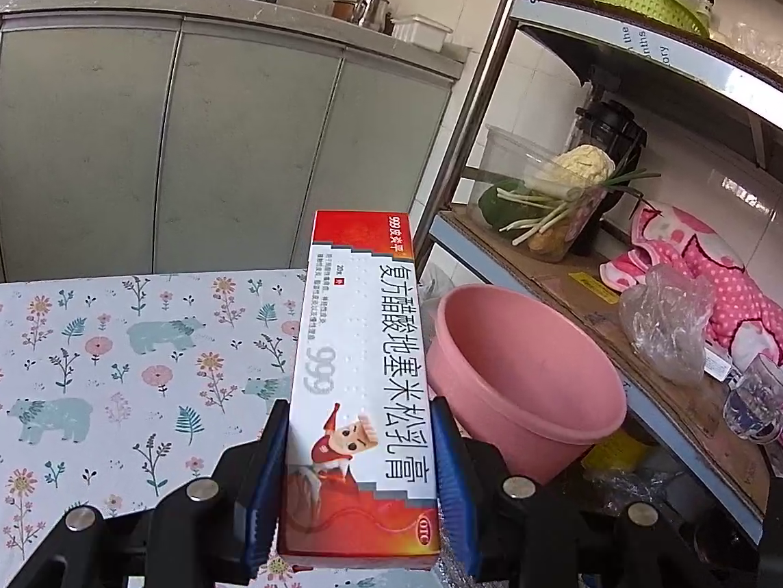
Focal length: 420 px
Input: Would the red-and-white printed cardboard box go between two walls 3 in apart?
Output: yep
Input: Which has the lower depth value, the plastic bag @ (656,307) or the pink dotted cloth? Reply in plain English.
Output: Closer: the plastic bag
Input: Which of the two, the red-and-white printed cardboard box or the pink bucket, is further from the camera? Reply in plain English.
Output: The pink bucket, I'd say.
